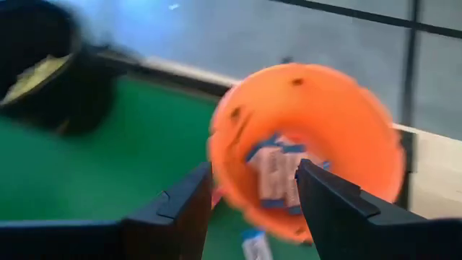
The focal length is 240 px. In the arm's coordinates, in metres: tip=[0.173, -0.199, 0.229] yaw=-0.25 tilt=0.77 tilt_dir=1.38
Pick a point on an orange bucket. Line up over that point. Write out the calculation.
Orange bucket: at (302, 101)
Spot straight below the gripper: (251, 210)
Offset right in the picture ≈ 0.066 m
Offset up in the picture ≈ 0.125 m
Picture right, in the arm's axes = (cos(yaw), sin(yaw)) = (cos(-0.25), sin(-0.25)) = (0.969, -0.247)
Picture up, in the arm's axes = (-sin(yaw), cos(yaw)) = (0.247, 0.969)
Move = offset right × picture right + offset up × picture up = 0.066 × (0.969, -0.247) + 0.125 × (0.247, 0.969) = (0.095, 0.105) m
New position = tip + move = (0.173, -0.199) + (0.095, 0.105) = (0.268, -0.094) m
Distance to move = √(0.095² + 0.105²) = 0.142 m
Lined up before the move (within 0.02 m)? 0.142 ≥ 0.02, so no
